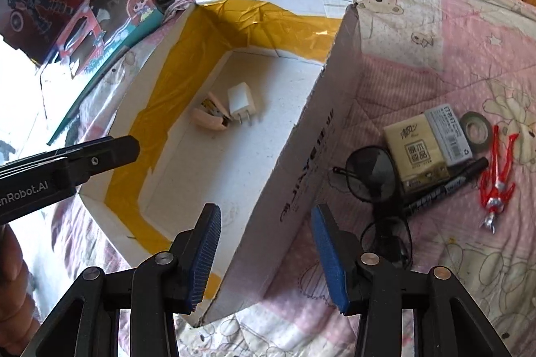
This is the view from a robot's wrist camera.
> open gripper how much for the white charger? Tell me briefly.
Something like 3.4 centimeters.
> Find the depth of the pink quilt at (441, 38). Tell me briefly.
About 27.1 centimeters.
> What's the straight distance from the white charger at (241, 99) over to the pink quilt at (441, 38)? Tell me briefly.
30.3 centimeters or so.
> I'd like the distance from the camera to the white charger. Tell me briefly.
About 33.1 centimeters from the camera.
